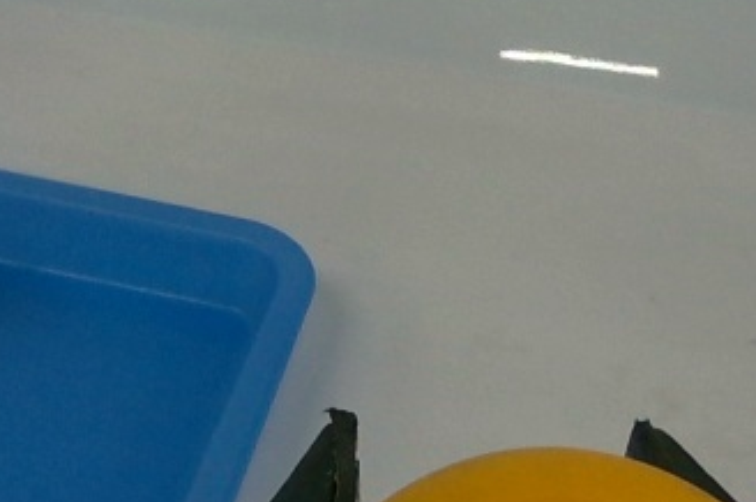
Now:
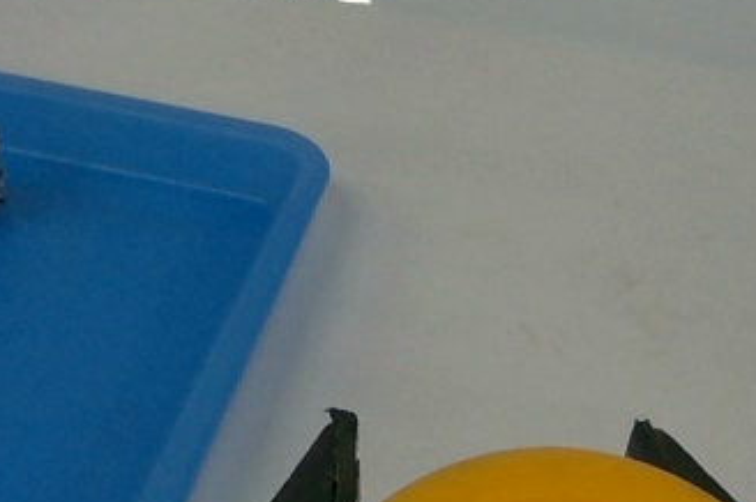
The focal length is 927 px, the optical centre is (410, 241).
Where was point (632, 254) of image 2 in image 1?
[675, 364]
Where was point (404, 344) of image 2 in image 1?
hidden
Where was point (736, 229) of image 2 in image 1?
out of view
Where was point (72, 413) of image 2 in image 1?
out of view
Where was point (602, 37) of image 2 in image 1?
[626, 82]
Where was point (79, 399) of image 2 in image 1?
out of view
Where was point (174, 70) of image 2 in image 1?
[139, 134]
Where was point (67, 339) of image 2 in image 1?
out of view
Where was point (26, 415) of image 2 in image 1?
out of view
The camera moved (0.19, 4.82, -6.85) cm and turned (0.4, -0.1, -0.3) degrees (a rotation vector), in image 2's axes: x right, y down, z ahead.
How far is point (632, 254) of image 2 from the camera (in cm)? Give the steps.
Same point in image 1: (675, 364)
Lens distortion: small
Corrected for the turn = (675, 364) rotated by (-0.4, 0.1, 0.3) degrees = (676, 372)
Parallax in y = 372 − 254 = 118 px
Pixels from centre = 372 − 241 = 131 px
Depth = (focal length × move down − pixels from centre × move ahead) / parallax = (927 × 4.82 − 131 × (-6.85)) / 118 = (4468.14 − (-897.35)) / 118 = 5365.49 / 118 = 45.5 cm
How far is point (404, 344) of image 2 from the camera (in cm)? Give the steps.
Same point in image 1: hidden, so can't triangulate
Estimated depth ≈ 37.9 cm
